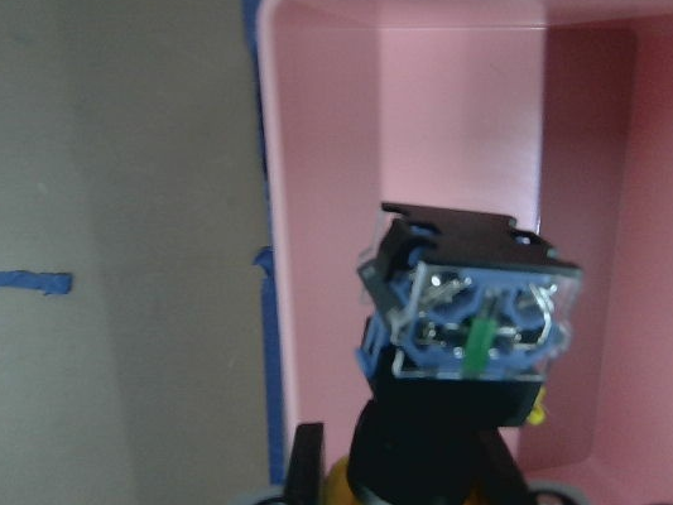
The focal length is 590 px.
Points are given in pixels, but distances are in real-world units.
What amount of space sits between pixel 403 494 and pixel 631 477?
338 millimetres

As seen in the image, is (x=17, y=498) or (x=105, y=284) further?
(x=17, y=498)

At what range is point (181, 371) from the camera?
338 mm

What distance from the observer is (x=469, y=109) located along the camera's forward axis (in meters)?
0.33

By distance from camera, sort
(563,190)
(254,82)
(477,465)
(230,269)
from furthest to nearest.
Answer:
1. (563,190)
2. (230,269)
3. (254,82)
4. (477,465)

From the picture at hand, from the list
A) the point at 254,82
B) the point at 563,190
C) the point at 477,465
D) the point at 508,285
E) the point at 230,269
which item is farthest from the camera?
the point at 563,190

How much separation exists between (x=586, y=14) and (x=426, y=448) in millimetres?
246

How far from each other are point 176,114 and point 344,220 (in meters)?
0.10

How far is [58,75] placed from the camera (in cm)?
28.0

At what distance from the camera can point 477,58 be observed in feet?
1.04

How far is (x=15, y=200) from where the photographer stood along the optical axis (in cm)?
29.3

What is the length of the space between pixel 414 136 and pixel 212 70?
0.369 ft

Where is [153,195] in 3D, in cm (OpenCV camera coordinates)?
(-9.5, -3.0, 30.6)

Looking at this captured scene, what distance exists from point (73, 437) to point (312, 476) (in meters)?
0.26

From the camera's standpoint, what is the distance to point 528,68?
32.5 cm

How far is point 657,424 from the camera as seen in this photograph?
1.182 ft

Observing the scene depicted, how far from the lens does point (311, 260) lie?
1.086ft

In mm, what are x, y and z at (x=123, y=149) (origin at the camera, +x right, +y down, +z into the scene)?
(-107, -52, 296)

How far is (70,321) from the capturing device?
31.7cm

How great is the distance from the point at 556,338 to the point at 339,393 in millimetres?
261

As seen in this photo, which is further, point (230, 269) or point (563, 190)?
point (563, 190)

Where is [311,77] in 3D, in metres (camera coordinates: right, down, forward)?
(-0.013, -0.090, 0.302)
